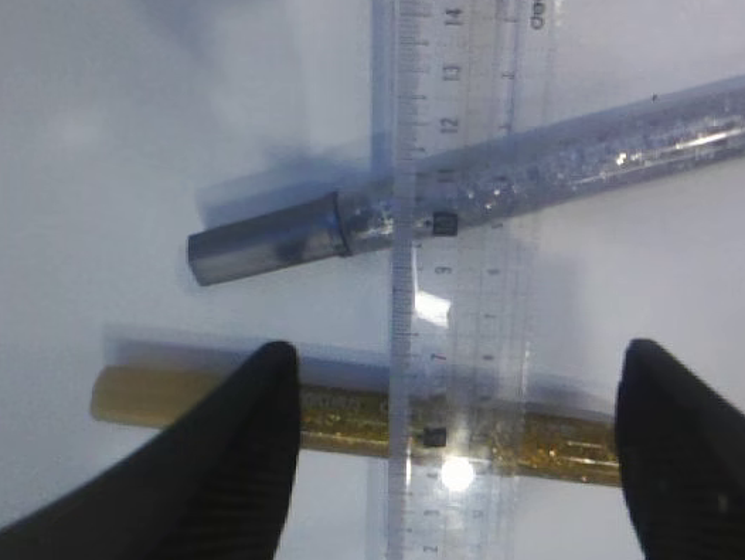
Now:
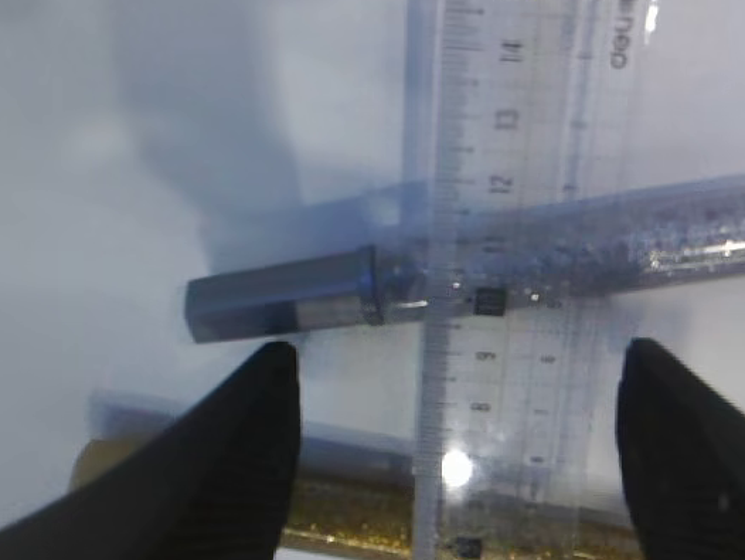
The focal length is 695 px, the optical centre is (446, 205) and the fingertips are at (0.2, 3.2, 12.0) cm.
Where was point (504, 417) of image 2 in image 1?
[460, 322]
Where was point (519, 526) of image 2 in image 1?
[476, 415]
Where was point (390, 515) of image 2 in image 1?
[365, 412]
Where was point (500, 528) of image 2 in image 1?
[461, 418]
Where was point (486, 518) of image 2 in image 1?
[449, 409]
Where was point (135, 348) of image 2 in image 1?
[143, 289]
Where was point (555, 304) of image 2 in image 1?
[498, 223]
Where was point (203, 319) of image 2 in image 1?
[203, 266]
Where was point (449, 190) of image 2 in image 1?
[408, 131]
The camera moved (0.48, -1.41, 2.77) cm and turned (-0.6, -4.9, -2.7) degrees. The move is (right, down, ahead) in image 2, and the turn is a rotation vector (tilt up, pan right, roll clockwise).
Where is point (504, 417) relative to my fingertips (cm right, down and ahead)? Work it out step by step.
In image 1: (460, 322)
Lens distortion: small
Without the rotation = (460, 322) rotated by (0.6, 4.9, 2.7) degrees = (514, 317)
Shift in y = 317 − 417 = -100 px
Pixels from centre = 317 − 205 = 112 px
Depth = (focal length × move down − pixels from centre × move ahead) / shift = (695 × (-1.41) − 112 × 2.77) / (-100) = (-979.95 − 310.24) / (-100) = -1290.19 / (-100) = 12.9 cm
Right of the camera = (x − centre x) × depth / focal length = (504 − 446) × 12.9 / 695 = 1.1 cm
Down from the camera = (y − centre y) × depth / focal length = (417 − 205) × 12.9 / 695 = 3.9 cm
Offset = (right, down, depth) − fingertips = (1.1, 3.9, 12.9) − (0.2, 3.2, 12.0) = (0.9, 0.7, 0.9) cm
Between the fingers? maybe
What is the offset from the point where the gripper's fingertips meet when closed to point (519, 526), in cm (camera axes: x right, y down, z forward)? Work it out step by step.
In image 1: (476, 415)
Lens distortion: small
Without the rotation = (476, 415) rotated by (0.6, 4.9, 2.7) degrees = (526, 411)
Shift in y = 411 − 526 = -115 px
Pixels from centre = 411 − 205 = 206 px
Depth = (focal length × move down − pixels from centre × move ahead) / shift = (695 × (-1.41) − 206 × 2.77) / (-115) = (-979.95 − 570.62) / (-115) = -1550.57 / (-115) = 13.5 cm
Right of the camera = (x − centre x) × depth / focal length = (519 − 446) × 13.5 / 695 = 1.4 cm
Down from the camera = (y − centre y) × depth / focal length = (526 − 205) × 13.5 / 695 = 6.2 cm
Offset = (right, down, depth) − fingertips = (1.4, 6.2, 13.5) − (0.2, 3.2, 12.0) = (1.2, 3.0, 1.5) cm
Between the fingers? no
